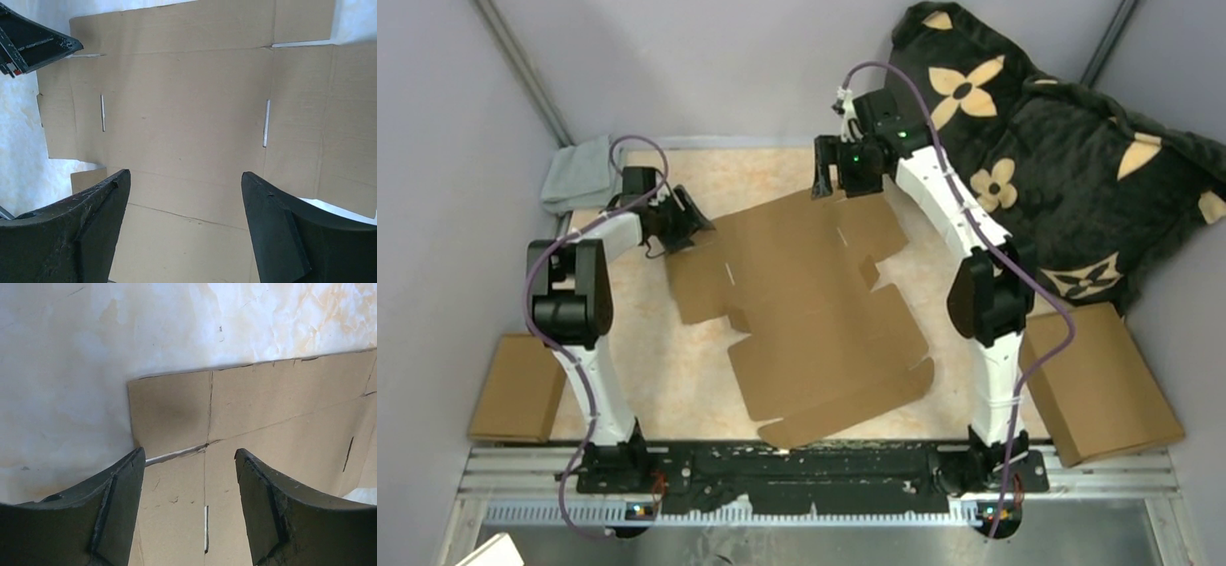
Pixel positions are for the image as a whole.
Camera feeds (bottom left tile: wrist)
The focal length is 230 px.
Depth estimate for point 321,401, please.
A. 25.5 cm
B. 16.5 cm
A
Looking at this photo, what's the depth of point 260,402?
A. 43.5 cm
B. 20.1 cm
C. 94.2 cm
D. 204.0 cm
B
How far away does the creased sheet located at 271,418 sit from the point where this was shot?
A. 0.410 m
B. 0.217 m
B
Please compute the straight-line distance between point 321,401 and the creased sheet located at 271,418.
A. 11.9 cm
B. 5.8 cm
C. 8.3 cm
C
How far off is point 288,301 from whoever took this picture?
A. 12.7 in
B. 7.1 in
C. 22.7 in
B
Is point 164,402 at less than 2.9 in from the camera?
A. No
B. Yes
A
